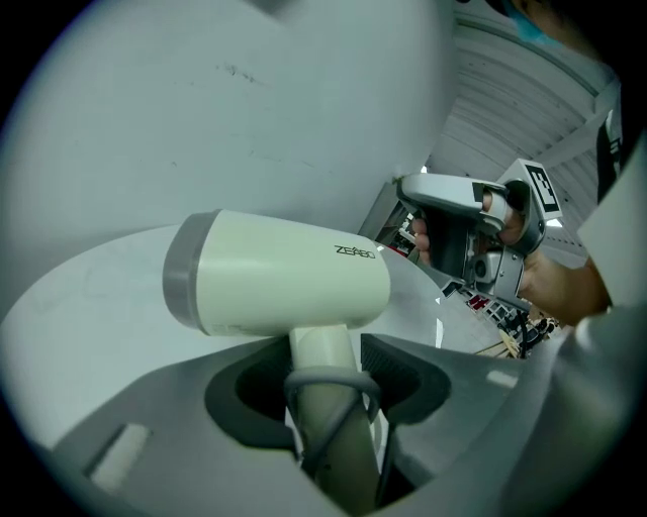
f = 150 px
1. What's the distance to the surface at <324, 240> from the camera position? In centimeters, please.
8.1 centimeters
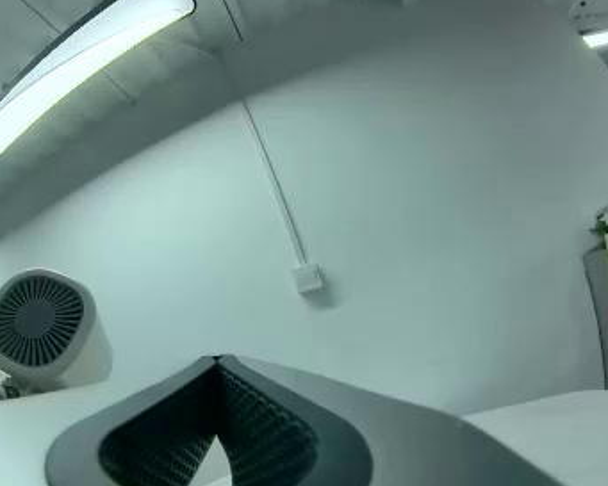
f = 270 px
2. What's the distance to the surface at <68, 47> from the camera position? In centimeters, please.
54.6 centimeters
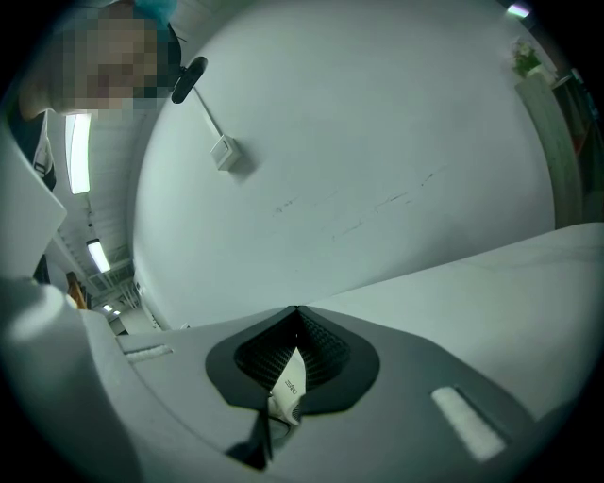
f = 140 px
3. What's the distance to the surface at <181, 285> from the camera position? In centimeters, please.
84.6 centimeters
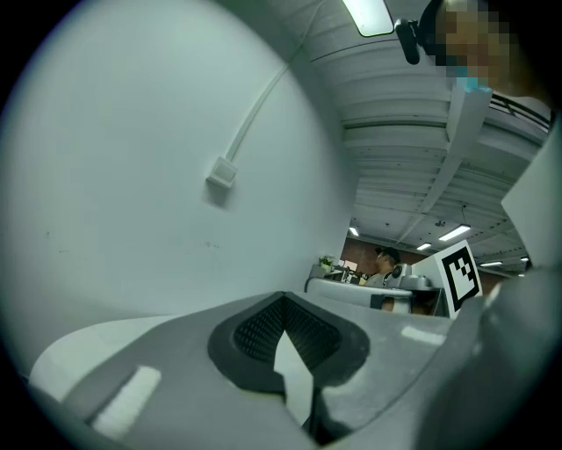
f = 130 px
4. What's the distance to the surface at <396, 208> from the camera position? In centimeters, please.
229.7 centimeters
